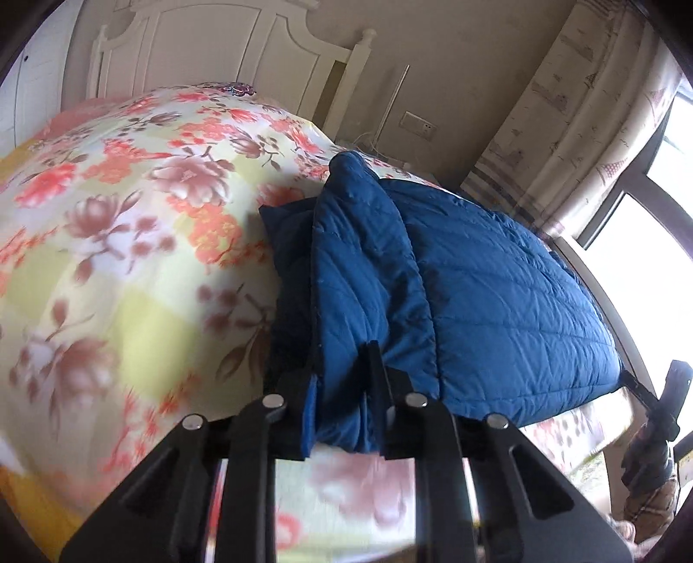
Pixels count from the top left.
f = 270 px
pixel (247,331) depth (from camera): 0.169 m.
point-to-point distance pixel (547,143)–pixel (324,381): 1.203 m.
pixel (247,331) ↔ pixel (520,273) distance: 0.232 m.
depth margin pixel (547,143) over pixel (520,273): 0.525 m.
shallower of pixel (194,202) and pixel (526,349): Pixel (526,349).
